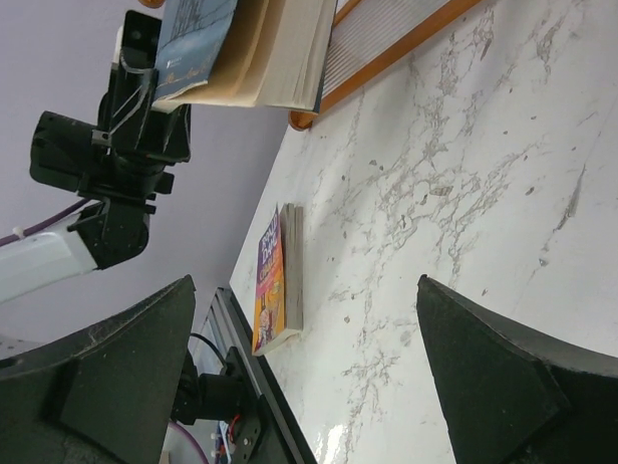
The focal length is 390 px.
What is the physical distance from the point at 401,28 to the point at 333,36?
0.677 feet

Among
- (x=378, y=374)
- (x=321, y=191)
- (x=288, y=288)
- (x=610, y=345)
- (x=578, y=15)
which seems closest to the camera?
(x=610, y=345)

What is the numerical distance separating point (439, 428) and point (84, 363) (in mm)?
278

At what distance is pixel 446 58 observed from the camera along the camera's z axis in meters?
0.399

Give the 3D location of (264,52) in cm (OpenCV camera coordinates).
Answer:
(-2.3, -9.4, 20.5)

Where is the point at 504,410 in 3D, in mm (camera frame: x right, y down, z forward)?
(42, 38, 83)

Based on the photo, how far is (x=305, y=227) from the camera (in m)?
0.572

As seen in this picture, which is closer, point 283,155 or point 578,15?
point 578,15

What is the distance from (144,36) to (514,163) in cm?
35.3

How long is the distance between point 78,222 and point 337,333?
303 millimetres

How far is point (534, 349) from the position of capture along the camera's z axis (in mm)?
80

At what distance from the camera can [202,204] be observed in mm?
790

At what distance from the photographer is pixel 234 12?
7.44 inches

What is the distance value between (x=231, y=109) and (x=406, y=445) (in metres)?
0.646

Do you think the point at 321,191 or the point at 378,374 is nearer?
the point at 378,374

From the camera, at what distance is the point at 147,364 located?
106 millimetres

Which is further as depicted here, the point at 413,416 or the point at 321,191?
the point at 321,191

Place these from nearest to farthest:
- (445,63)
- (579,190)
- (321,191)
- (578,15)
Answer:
(579,190)
(578,15)
(445,63)
(321,191)

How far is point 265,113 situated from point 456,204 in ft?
1.771

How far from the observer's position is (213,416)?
55.3 cm

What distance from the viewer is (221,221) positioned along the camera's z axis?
81.5 centimetres

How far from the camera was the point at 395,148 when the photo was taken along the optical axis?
43.3 centimetres

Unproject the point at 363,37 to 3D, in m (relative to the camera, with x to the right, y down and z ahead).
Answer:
(0.077, -0.273, 0.548)
